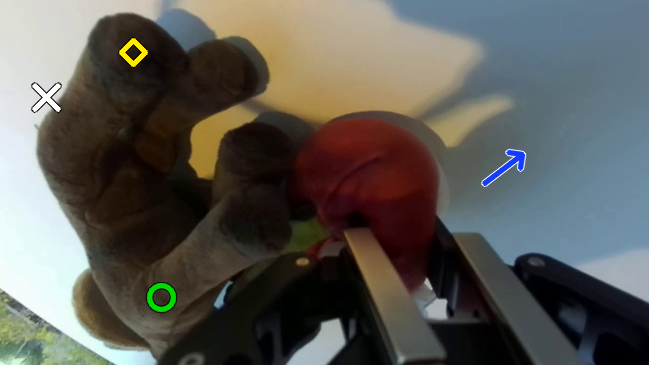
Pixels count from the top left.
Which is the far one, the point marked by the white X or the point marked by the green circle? The point marked by the white X.
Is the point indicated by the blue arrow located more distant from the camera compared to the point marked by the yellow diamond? Yes.
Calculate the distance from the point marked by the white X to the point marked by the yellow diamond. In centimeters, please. 10 cm.
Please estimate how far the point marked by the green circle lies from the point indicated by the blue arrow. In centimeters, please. 17 cm.
